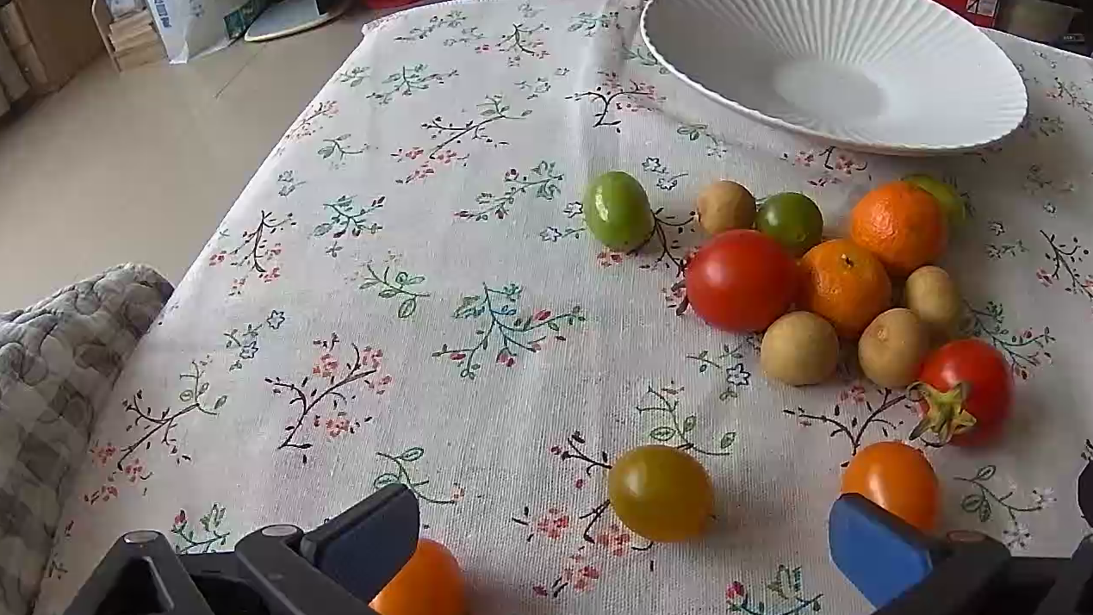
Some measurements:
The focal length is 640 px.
Operator: Should a person facing the camera turn right to look at the white ribbed plate @ (841,58)?
Robot: No
Operator: Which thirds line would the white ribbed plate @ (841,58) have to cross the centre of the frame to reach: right or left?
Robot: Left
Operator: As a diptych made by cutting this image in two, which panel shows the orange cherry tomato @ (890,474), right or left?
Robot: Right
Operator: Swinging the camera left or right would put the orange cherry tomato @ (890,474) farther from the centre of view. Which is it?
Robot: Left
